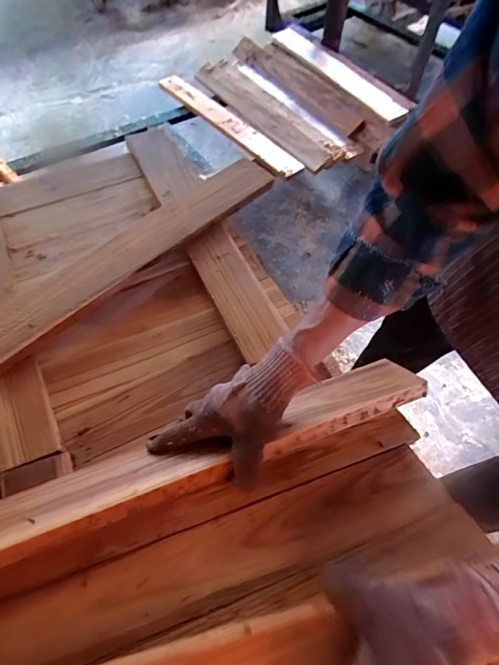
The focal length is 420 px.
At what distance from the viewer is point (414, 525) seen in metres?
0.413

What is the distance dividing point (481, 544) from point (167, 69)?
2.437 meters

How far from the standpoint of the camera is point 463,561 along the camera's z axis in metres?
0.343

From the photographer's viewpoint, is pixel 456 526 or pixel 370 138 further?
pixel 370 138

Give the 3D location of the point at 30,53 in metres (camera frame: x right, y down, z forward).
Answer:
(-1.122, -1.417, 2.133)

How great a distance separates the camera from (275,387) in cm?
37.7

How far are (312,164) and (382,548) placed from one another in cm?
104.0

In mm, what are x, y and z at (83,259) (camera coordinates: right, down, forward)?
(-235, -102, 580)

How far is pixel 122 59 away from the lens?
205.0 cm

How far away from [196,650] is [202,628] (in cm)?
4.9

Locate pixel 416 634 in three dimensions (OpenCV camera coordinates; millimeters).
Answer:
(113, 205, 277)

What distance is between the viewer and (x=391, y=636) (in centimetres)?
28.0

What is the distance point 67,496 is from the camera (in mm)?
369

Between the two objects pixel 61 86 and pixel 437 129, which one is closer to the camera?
pixel 437 129

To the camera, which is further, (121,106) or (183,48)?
(183,48)

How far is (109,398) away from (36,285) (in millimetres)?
200

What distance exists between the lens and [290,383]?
15.00 inches

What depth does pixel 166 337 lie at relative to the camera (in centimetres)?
55.0

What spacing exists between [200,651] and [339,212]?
1.351 m

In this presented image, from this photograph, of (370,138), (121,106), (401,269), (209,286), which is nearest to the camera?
(401,269)

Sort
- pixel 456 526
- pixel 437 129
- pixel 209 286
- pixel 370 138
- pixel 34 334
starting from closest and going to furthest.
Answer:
pixel 437 129
pixel 456 526
pixel 34 334
pixel 209 286
pixel 370 138

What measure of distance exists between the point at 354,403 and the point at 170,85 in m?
1.430

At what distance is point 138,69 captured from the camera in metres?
2.018
